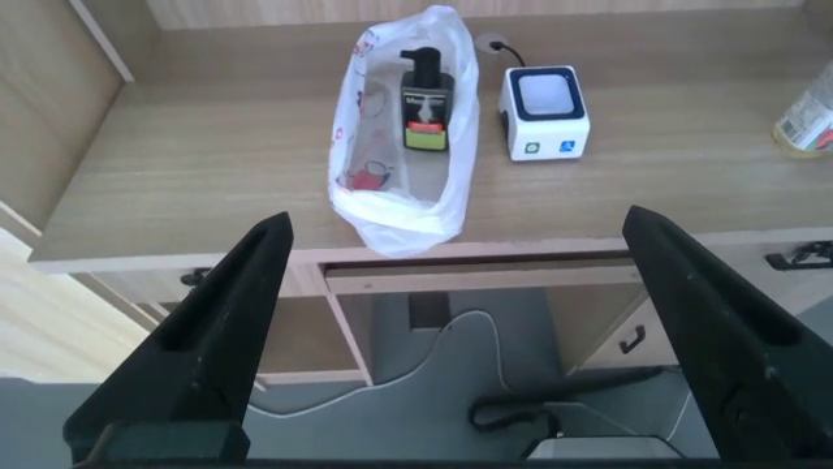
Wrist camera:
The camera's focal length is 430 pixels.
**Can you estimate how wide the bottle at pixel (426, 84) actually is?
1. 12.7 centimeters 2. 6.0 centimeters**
2

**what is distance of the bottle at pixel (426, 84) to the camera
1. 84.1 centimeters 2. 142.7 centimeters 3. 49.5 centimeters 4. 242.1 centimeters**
3

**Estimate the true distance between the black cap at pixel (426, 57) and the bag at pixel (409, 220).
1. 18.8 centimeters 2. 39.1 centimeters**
1

